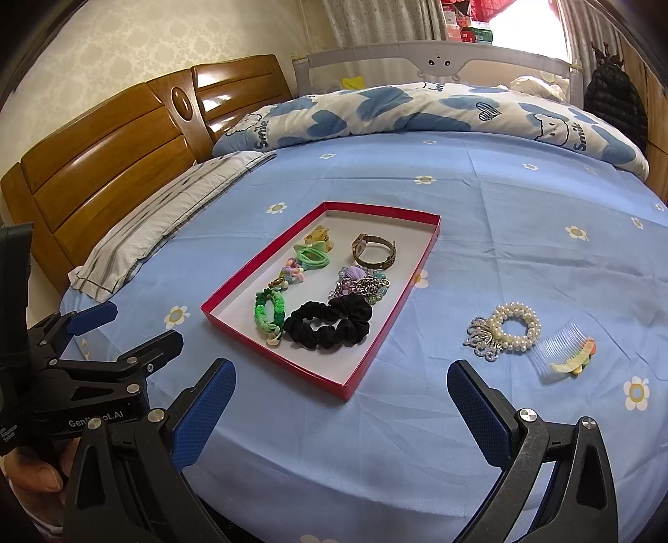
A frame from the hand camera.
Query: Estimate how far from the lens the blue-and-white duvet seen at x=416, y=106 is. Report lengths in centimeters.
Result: 71.3 centimeters from the camera.
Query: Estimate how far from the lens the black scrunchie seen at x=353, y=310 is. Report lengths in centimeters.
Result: 25.2 centimeters from the camera.
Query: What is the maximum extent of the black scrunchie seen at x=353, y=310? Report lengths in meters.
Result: I make the black scrunchie seen at x=353, y=310 about 0.089 meters.
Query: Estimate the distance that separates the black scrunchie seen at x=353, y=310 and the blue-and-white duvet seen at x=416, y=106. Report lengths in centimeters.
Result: approx 84.2 centimeters
